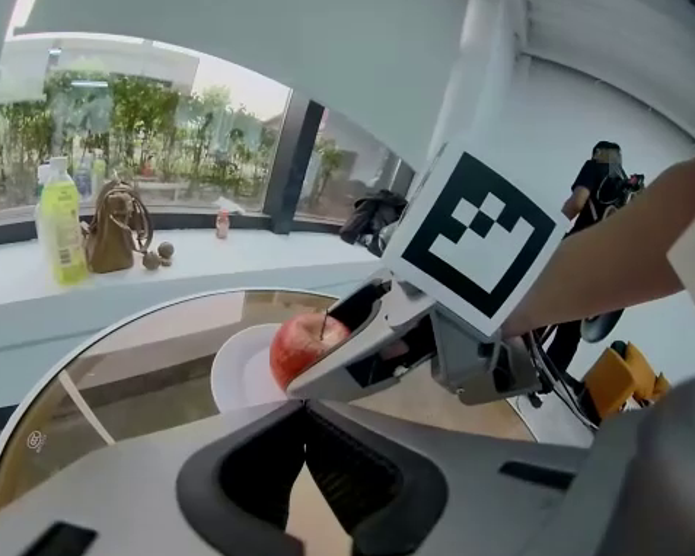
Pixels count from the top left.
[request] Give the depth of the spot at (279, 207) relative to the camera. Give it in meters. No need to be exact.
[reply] 0.84 meters
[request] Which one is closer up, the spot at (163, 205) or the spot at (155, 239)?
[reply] the spot at (155, 239)
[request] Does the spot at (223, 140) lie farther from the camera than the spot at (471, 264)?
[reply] yes
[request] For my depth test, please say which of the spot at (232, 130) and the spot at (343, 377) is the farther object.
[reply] the spot at (232, 130)
